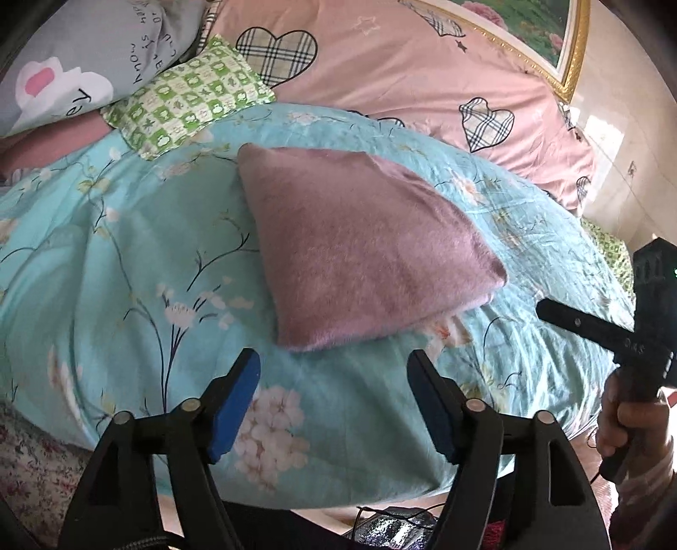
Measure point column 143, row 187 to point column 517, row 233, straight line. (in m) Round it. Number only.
0.67

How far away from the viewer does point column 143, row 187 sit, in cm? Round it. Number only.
28

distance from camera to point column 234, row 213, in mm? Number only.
268

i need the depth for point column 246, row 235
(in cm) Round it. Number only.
25

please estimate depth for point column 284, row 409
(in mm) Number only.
158

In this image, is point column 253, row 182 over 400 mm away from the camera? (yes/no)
No

